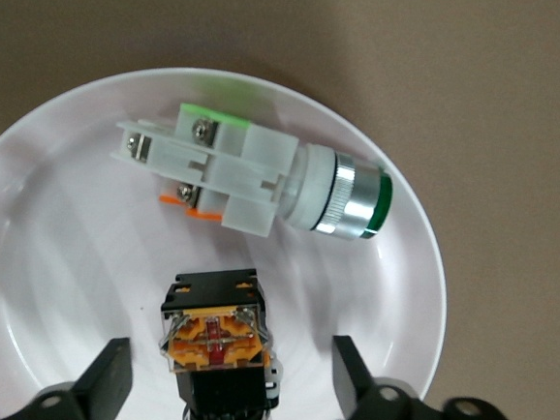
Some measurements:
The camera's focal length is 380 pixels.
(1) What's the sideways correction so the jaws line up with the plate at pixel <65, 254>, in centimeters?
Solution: Left: 6.3 cm
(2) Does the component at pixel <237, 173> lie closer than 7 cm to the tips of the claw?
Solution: Nope
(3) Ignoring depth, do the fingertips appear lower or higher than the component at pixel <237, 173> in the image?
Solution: Lower
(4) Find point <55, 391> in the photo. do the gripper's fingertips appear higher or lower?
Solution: Higher
